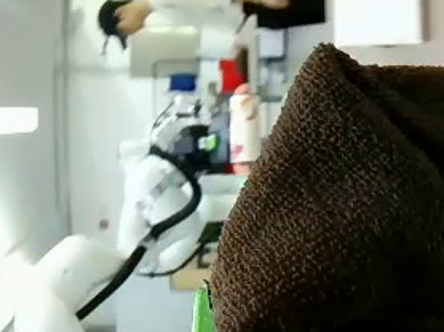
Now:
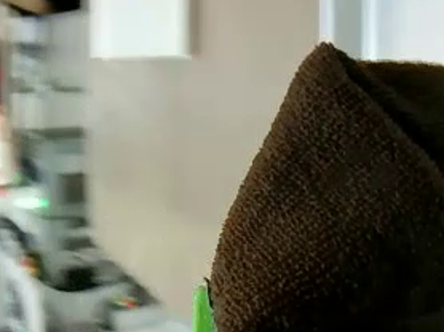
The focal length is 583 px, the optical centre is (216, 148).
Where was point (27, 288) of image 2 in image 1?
hidden
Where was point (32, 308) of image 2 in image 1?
hidden
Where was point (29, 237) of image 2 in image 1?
hidden
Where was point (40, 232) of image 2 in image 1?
hidden
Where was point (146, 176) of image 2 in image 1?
hidden
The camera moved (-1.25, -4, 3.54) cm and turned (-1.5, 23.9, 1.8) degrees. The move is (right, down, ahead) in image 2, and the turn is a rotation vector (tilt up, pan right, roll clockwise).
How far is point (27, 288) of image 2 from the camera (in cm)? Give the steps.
Same point in image 1: hidden, so can't triangulate
Depth by eye: about 242.4 cm
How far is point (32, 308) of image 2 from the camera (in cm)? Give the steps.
Same point in image 1: hidden, so can't triangulate
Depth by eye: about 235.1 cm
